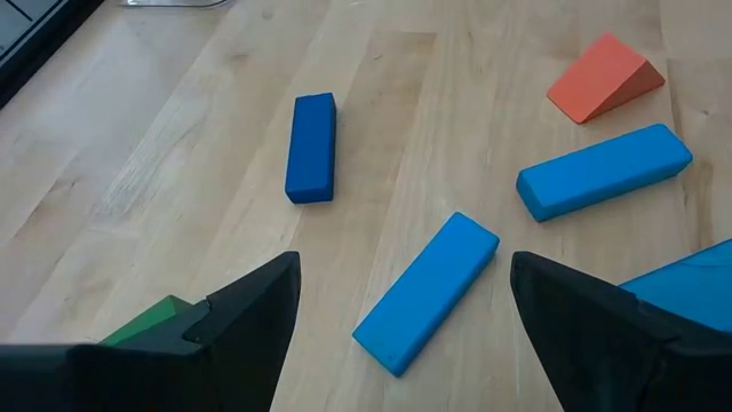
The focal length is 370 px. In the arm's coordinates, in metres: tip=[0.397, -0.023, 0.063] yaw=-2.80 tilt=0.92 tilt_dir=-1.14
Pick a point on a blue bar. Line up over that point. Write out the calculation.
Blue bar: pixel (427, 293)
Spot straight below the gripper: (409, 325)
Offset right in the picture ≈ 0.008 m
Offset up in the picture ≈ 0.013 m
Picture right, in the arm's axes = (cos(yaw), sin(yaw)) = (cos(-2.80), sin(-2.80)) = (-0.942, -0.335)
Picture up, in the arm's axes = (-sin(yaw), cos(yaw)) = (0.335, -0.942)
Move = offset right × picture right + offset up × picture up = 0.008 × (-0.942, -0.335) + 0.013 × (0.335, -0.942) = (-0.003, -0.015) m
New position = tip + move = (0.397, -0.023) + (-0.003, -0.015) = (0.394, -0.038) m
Distance to move = √((-0.003)² + (-0.015)²) = 0.015 m
Lined up already (within 0.02 m)? 0.015 < 0.02, so yes
